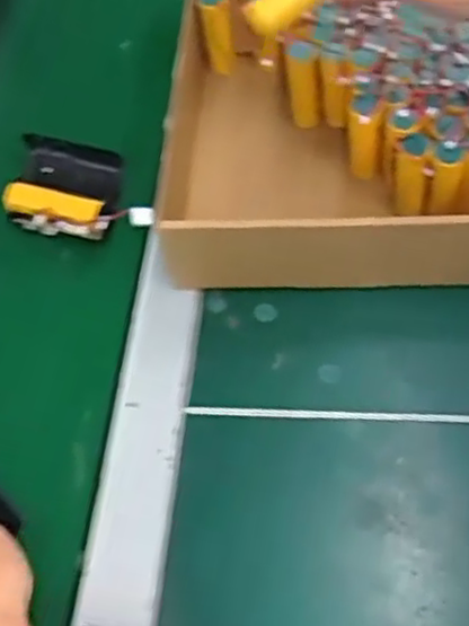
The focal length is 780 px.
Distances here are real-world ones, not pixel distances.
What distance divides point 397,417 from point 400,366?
0.108 ft

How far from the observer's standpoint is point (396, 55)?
1.726 feet

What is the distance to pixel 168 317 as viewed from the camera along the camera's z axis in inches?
20.75

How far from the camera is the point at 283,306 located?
52.7cm

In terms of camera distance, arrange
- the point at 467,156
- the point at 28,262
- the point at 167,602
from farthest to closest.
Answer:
the point at 28,262 → the point at 467,156 → the point at 167,602

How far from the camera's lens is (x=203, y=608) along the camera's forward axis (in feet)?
1.419

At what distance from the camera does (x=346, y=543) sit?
0.447m

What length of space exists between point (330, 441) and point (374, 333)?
76mm

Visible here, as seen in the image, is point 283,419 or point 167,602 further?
point 283,419

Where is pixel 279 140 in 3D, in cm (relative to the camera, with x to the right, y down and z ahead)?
(3.3, -13.0, 57.1)

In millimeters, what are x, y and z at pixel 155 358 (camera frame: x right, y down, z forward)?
(-50, 27, 513)

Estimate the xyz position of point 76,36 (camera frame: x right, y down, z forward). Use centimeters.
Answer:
(-14.2, -24.7, 68.1)

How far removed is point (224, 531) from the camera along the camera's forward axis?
45.4 centimetres

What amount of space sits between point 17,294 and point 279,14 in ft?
1.151

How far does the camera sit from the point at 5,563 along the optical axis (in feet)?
1.278

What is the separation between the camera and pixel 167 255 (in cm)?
49.6

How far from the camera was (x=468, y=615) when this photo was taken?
0.424 metres

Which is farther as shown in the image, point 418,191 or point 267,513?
point 418,191

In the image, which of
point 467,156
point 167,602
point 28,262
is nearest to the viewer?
point 167,602

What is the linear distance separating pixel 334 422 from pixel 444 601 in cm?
11.3

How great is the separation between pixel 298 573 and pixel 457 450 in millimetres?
115

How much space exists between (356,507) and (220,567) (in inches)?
3.23

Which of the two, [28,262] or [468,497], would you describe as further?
[28,262]
